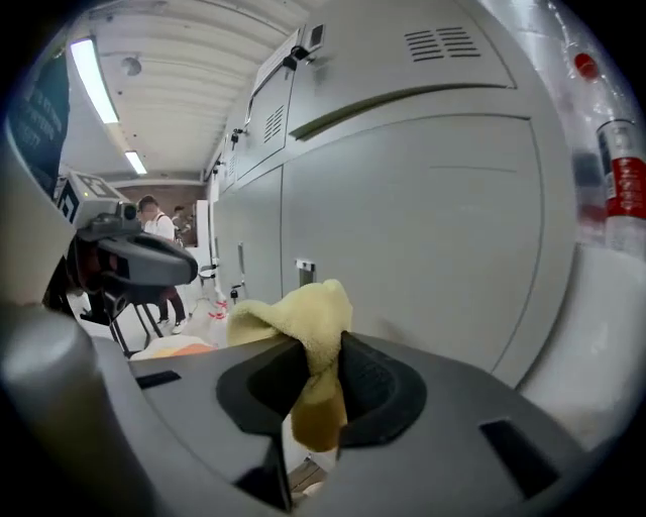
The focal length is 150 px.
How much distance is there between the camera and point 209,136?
1922 millimetres

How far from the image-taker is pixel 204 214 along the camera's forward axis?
123.06 inches

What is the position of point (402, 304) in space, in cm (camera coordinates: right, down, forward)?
(6.9, 4.2, 12.3)

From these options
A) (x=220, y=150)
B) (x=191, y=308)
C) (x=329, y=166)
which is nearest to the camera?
(x=329, y=166)

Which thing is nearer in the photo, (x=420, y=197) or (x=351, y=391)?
(x=351, y=391)

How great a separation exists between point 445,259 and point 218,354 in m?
0.15

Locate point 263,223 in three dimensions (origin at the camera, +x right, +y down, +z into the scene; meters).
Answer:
(-0.117, -0.065, 0.282)

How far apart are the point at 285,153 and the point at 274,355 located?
0.27 m

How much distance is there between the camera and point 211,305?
7.032 ft

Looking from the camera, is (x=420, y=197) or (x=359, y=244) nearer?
(x=420, y=197)

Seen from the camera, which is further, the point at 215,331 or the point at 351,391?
the point at 215,331

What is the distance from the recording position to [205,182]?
3447mm

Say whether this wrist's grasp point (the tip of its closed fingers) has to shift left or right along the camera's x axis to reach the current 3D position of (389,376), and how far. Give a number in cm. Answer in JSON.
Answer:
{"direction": "right", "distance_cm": 3.6}

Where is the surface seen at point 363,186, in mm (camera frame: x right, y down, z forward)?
(38, -68, 135)

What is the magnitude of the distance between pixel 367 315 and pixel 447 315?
75 millimetres

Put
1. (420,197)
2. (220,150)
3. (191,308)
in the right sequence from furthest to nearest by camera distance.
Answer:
(220,150), (191,308), (420,197)

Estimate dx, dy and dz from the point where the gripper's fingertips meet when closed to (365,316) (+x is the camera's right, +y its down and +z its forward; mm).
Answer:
(51, 9, 44)

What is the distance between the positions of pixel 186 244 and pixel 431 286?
517.6cm

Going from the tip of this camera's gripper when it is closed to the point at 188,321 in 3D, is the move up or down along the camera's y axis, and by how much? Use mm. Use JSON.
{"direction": "down", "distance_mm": 907}

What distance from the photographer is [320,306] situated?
0.10 meters

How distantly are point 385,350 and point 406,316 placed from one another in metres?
0.06

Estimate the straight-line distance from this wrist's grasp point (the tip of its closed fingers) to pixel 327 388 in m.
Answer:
0.05

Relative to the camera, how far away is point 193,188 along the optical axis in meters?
3.27

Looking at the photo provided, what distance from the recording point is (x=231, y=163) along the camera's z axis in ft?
1.41

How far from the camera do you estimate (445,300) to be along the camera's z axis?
98 mm

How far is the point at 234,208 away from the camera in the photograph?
40.8 cm

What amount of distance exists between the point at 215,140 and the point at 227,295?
3273 mm
